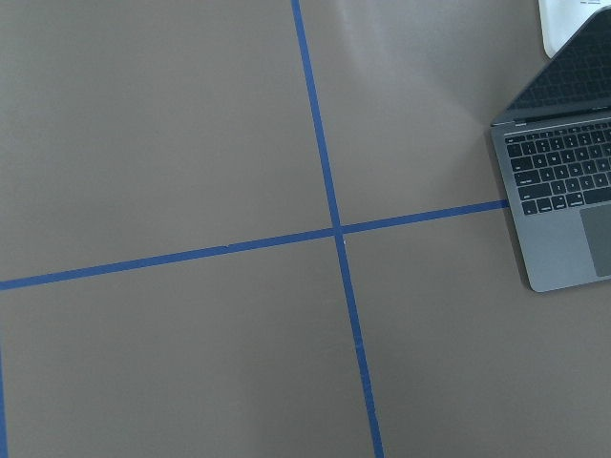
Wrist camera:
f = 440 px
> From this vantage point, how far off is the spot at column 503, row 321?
52.8 cm
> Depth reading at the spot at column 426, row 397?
51.0 cm
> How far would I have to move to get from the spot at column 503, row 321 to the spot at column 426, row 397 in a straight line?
13.0 cm
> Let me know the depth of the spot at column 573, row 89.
49.6 cm
